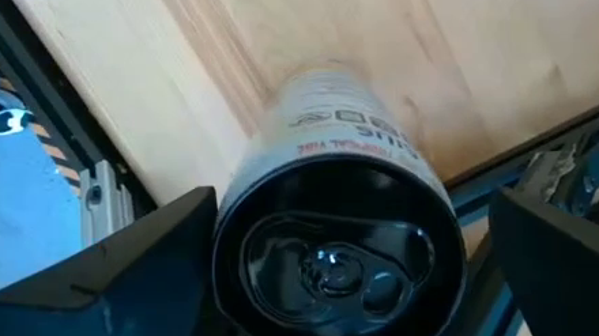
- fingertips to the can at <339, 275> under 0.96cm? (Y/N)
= N
